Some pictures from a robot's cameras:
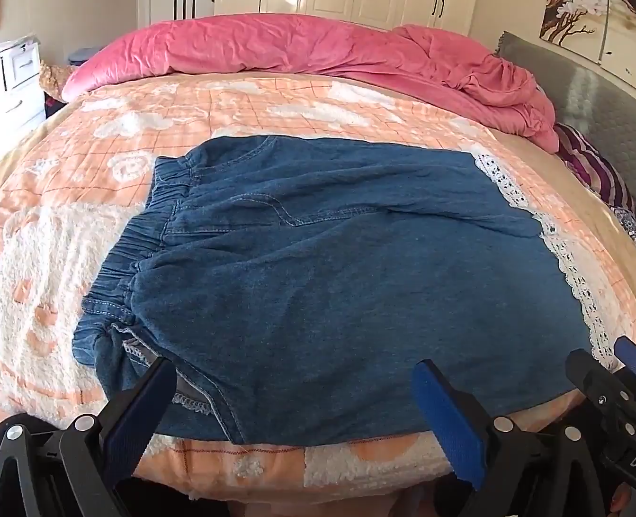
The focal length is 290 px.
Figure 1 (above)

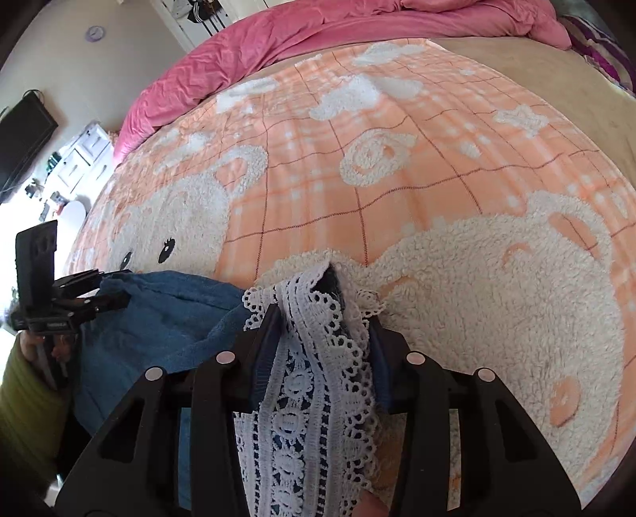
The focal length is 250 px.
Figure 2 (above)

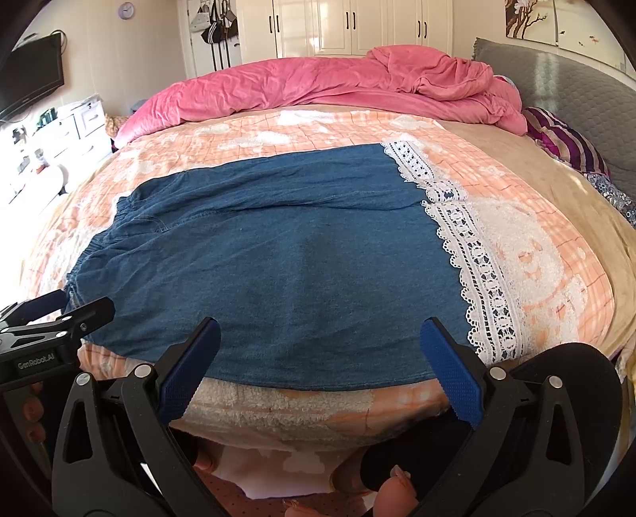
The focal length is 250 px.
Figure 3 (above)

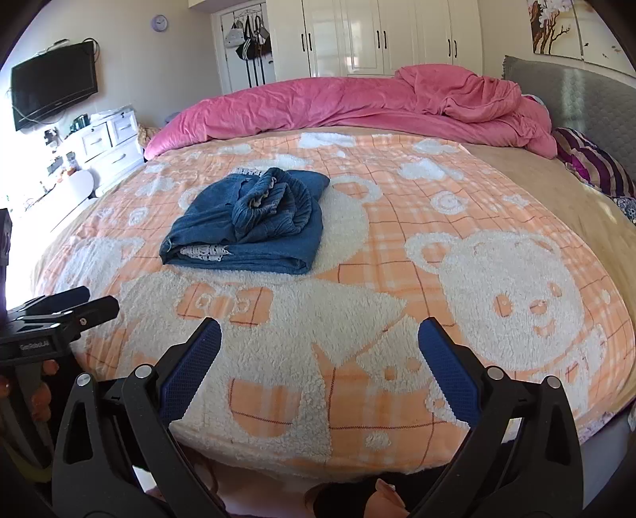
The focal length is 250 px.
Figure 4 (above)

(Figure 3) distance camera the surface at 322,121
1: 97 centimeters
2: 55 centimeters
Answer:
2
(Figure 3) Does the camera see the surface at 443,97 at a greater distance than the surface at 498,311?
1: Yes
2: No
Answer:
1
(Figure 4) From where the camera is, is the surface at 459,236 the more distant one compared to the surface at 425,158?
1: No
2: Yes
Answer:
1
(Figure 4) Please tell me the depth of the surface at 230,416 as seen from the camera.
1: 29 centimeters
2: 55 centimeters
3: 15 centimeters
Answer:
3
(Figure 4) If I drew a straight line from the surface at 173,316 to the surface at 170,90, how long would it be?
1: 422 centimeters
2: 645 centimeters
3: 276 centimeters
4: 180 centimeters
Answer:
3
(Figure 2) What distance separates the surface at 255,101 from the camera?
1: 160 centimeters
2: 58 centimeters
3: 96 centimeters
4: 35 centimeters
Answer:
4
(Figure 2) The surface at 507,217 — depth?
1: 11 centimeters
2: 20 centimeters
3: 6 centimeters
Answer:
1
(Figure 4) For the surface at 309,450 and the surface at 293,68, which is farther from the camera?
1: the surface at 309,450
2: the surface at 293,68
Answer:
2
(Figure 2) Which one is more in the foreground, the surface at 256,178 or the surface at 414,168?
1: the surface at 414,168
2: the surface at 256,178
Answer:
1
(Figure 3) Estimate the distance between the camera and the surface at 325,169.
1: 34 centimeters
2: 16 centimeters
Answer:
1
